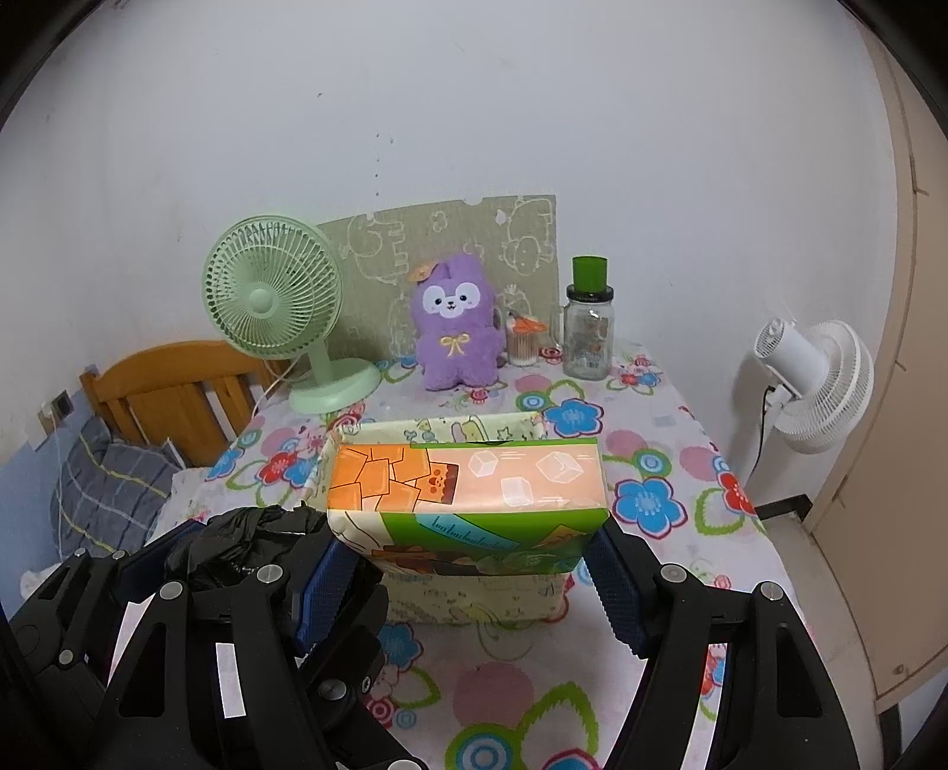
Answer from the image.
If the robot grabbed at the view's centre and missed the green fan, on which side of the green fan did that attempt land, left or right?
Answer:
right
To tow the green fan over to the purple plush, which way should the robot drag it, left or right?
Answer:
right
